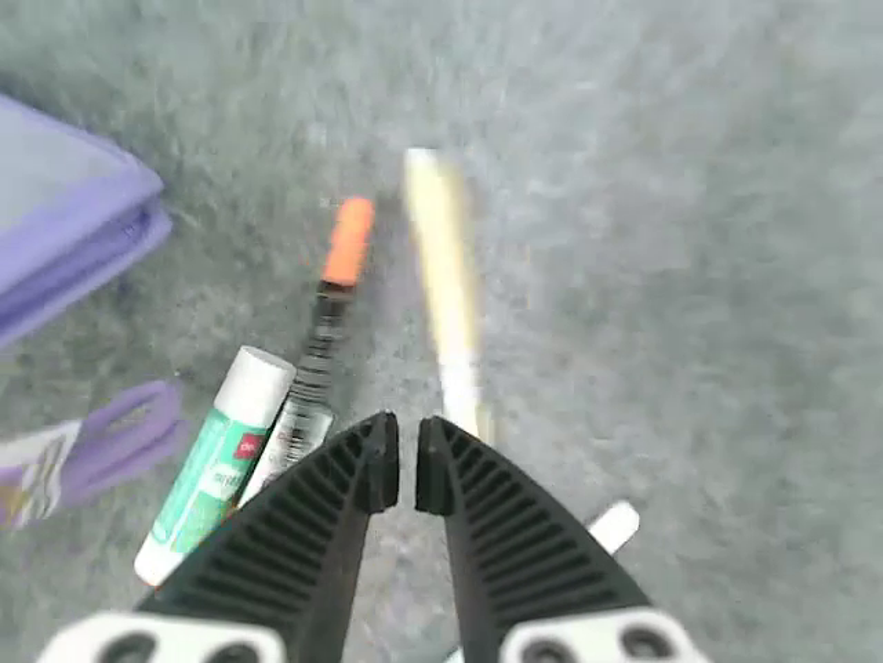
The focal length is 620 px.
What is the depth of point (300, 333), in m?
0.217
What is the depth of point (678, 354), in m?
0.228
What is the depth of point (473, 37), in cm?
21.5
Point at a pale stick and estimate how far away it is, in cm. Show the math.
Pixel: (444, 264)
Edge pixels: (425, 298), (475, 291)
Apparent size = √((475 − 425)² + (298 − 291)²) = 50 px
Physical size ≈ 1.8 cm
Distance from the camera = focal length × physical size / apparent size = 620 × 1.8 / 50 = 22.3 cm
